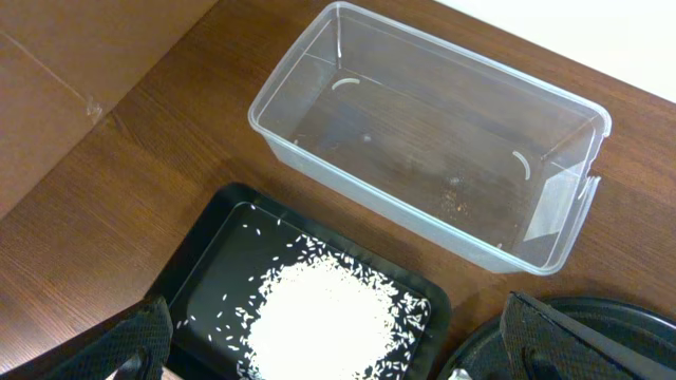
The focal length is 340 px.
- How far does the TCP still need to travel forward to reach the level of the black rectangular tray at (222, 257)?
- ~24.3 cm
- Left or right of the claw is the black rectangular tray?
- left
